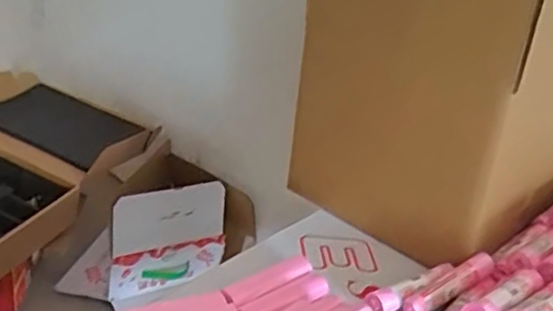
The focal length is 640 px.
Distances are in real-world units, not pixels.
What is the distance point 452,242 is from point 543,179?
0.171 meters

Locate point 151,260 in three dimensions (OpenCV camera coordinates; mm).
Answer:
(-260, 218, 1322)

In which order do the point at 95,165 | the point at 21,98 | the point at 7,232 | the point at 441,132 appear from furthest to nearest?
the point at 21,98 → the point at 95,165 → the point at 7,232 → the point at 441,132

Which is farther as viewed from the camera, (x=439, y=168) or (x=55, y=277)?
(x=55, y=277)

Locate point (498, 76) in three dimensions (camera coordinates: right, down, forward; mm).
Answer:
(233, -84, 702)

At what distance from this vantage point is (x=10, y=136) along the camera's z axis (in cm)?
137.0

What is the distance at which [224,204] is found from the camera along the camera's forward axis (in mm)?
1385

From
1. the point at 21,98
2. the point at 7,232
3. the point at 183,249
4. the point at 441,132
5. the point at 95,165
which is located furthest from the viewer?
the point at 21,98

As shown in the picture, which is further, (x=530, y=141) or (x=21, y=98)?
(x=21, y=98)

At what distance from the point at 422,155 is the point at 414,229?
9.1 cm

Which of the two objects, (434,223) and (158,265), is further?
(158,265)

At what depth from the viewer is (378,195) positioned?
2.818 feet

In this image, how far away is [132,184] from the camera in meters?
1.419

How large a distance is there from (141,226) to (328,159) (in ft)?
1.767

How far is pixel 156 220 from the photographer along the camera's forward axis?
4.276 ft

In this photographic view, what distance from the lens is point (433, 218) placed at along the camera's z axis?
0.801 metres

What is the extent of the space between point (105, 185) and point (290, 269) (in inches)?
29.49

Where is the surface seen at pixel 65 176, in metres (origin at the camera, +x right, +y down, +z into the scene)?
(-0.462, 0.048, 1.364)

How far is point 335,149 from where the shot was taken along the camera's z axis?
0.893 m

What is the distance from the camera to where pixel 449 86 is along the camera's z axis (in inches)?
30.21

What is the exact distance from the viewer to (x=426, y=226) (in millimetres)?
808

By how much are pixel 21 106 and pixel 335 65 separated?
3.094 feet

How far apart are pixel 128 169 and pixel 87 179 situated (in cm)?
16.3
